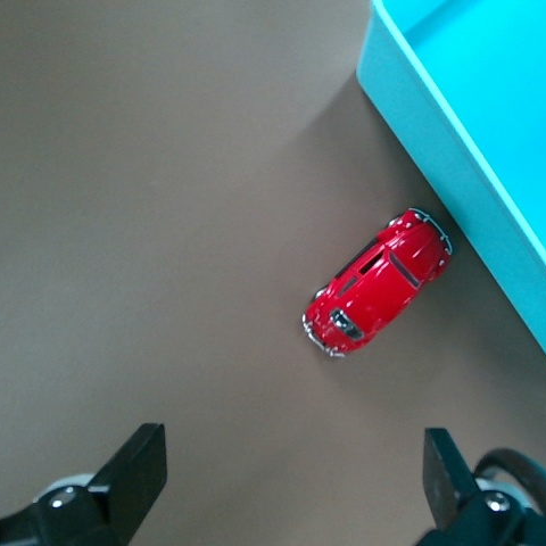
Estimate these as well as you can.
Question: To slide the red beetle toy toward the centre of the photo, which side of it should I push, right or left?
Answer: Right.

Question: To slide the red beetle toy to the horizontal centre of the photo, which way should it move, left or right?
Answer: Left.

